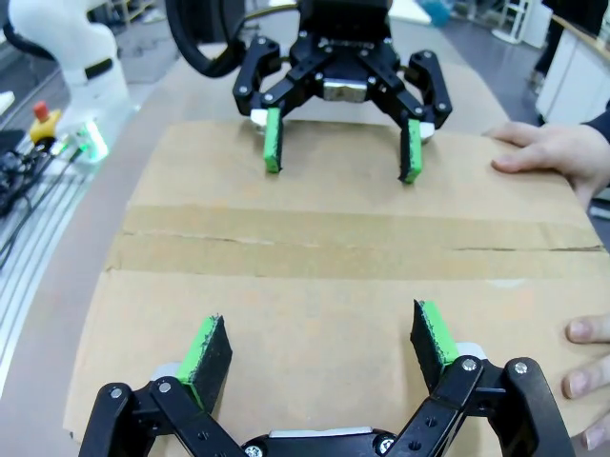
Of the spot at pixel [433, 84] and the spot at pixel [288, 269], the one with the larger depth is the spot at pixel [433, 84].
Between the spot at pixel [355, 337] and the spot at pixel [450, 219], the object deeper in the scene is the spot at pixel [450, 219].
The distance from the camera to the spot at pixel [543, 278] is 18 cm.
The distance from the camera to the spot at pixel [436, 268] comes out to 19 cm.
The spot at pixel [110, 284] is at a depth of 16 cm.
